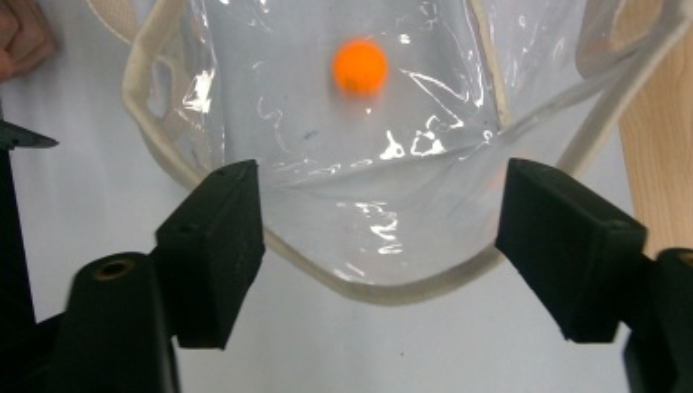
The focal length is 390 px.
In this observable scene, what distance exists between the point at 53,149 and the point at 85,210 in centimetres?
5.8

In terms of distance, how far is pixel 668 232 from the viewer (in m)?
0.321

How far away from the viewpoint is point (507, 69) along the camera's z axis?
0.314 metres

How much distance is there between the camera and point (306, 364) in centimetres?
31.5

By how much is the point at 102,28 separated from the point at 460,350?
39.4cm

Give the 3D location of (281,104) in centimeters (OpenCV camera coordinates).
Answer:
(-5.3, -7.5, 32.1)

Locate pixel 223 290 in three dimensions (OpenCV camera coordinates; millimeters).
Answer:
(-24, 19, 78)

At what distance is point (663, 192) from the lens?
32.1cm

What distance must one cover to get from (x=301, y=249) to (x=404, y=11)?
0.689 ft

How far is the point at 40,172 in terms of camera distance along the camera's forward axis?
32.5cm

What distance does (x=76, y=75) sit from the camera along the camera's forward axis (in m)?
0.326

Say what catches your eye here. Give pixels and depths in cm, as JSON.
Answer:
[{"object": "bag", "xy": [379, 277], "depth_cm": 31.5}]

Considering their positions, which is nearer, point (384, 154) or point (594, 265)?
point (594, 265)

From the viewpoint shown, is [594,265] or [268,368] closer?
[594,265]

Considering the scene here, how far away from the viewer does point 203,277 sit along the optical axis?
7.2 cm

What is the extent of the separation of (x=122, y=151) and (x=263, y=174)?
0.118 meters

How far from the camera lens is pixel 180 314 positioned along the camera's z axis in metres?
0.075
